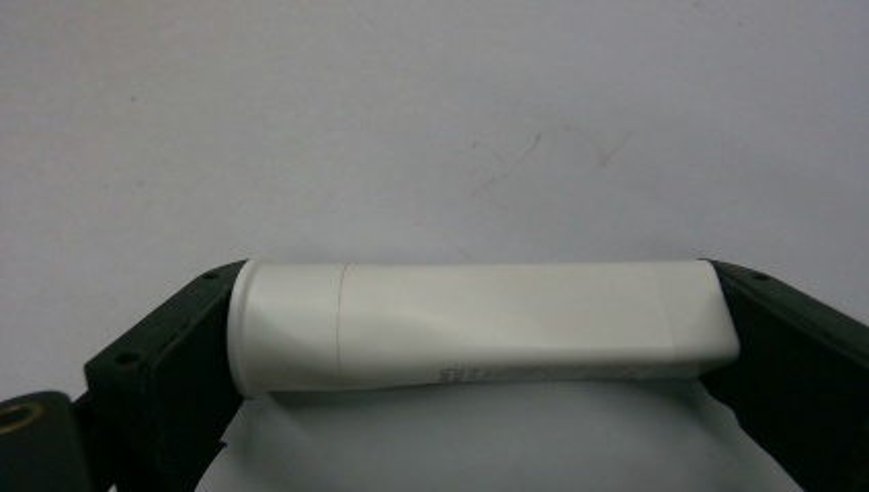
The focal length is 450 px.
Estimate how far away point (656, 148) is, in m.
0.12
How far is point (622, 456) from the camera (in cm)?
9.1
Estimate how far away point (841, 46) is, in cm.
13.6
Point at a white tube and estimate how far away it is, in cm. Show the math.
Location: (482, 326)
Opposite edges: (228, 329), (732, 329)
Apparent size = 732 - 228 = 504 px
True size: about 8.2 cm
Depth = focal length * true size / apparent size = 450 * 8.2 / 504 = 7.3 cm
